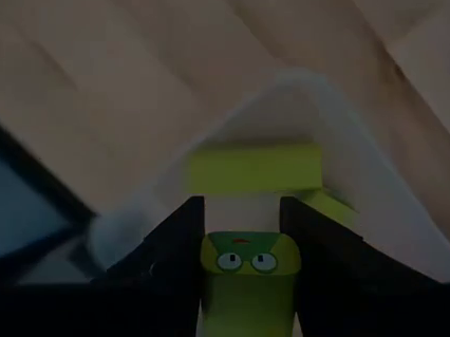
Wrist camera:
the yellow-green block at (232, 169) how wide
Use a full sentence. The span of the yellow-green block at (232, 169) from edge to edge is 0.023 metres.
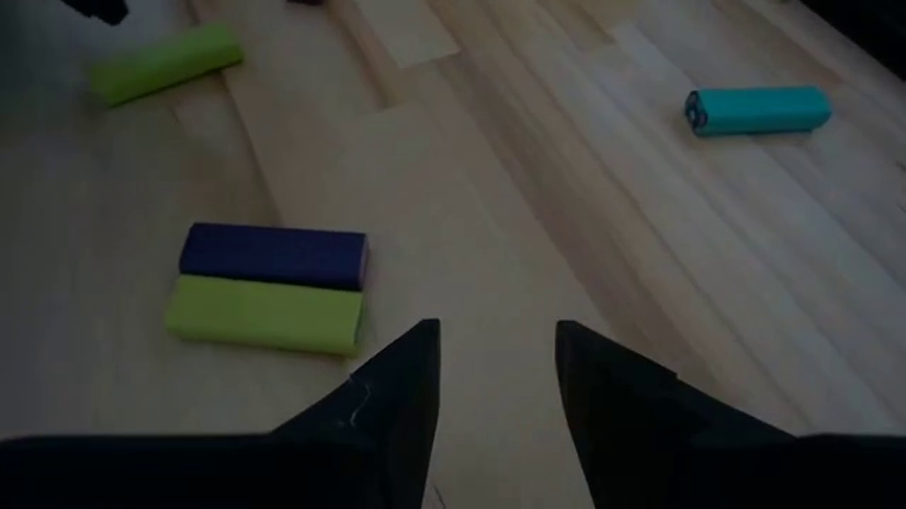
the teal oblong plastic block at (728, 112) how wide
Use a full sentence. The span of the teal oblong plastic block at (728, 112) from edge to edge is 0.026 metres.
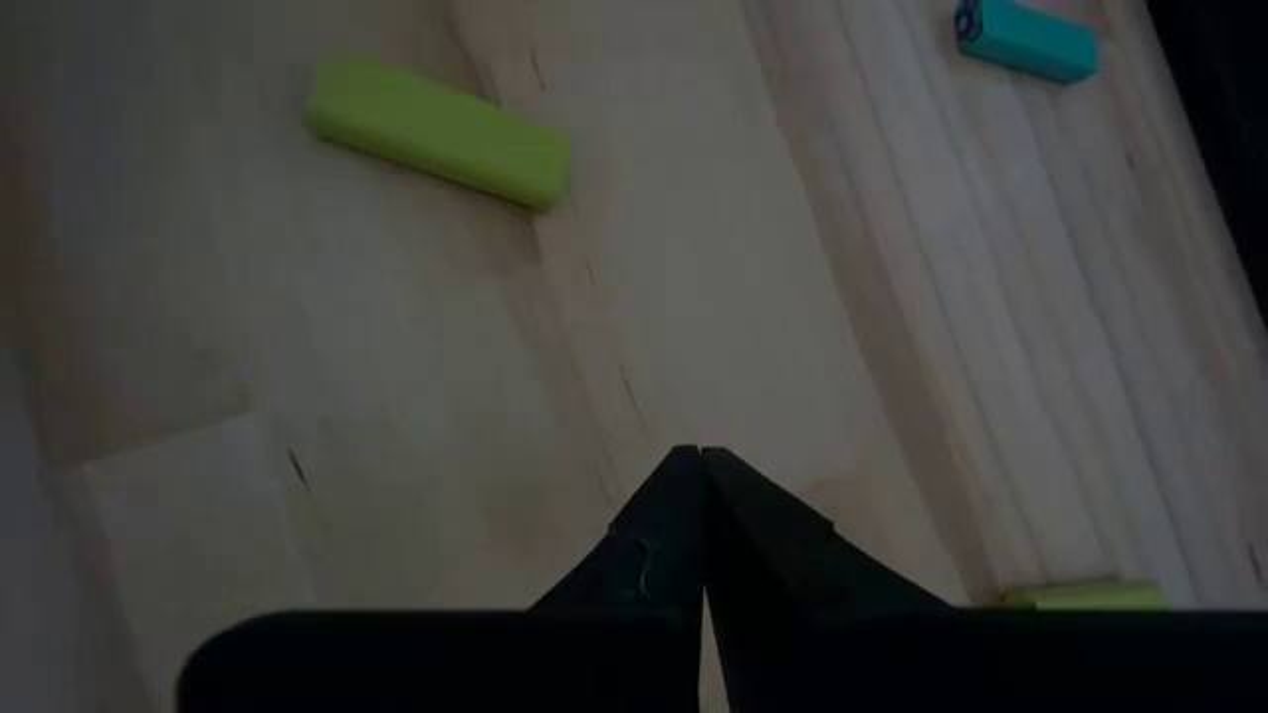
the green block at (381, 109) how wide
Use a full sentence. The span of the green block at (381, 109) from edge to edge is 0.025 metres.
